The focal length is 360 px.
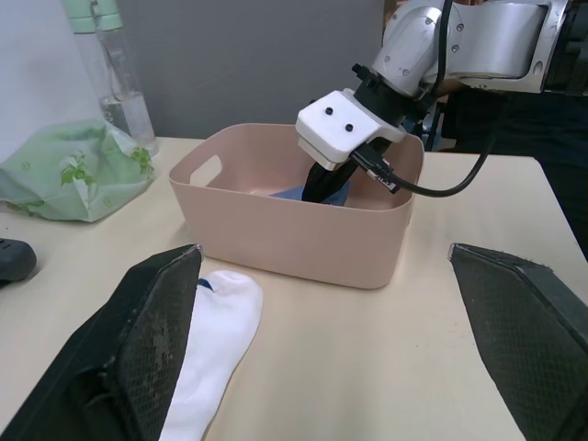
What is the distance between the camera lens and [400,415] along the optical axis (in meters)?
0.241

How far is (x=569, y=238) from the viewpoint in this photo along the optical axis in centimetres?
37.2

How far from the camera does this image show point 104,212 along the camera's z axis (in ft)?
1.560

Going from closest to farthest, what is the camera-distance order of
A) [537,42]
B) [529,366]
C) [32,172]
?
[529,366] → [537,42] → [32,172]

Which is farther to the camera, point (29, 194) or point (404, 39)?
point (29, 194)

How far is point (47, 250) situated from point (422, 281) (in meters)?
0.437

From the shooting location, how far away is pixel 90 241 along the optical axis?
1.476 feet

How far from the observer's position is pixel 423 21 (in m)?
0.260

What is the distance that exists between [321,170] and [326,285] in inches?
4.29

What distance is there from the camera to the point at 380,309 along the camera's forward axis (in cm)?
31.6

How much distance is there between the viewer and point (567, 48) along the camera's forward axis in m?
0.235

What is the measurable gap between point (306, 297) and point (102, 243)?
0.895 ft

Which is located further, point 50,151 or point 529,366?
point 50,151

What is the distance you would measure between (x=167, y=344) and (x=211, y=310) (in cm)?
26.6

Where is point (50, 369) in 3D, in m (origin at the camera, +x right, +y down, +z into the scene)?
(-0.038, 0.024, 0.056)

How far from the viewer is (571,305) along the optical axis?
0.063 metres

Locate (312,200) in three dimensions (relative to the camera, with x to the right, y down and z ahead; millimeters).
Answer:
(19, -18, 364)

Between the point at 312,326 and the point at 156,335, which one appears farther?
the point at 312,326

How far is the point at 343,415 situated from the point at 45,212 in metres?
0.459

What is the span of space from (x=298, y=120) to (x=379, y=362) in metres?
0.193

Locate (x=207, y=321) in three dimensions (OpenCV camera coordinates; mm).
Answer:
(-76, 91, 319)

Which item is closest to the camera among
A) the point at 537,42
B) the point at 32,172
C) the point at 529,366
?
the point at 529,366

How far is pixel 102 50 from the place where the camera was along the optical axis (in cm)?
53.0
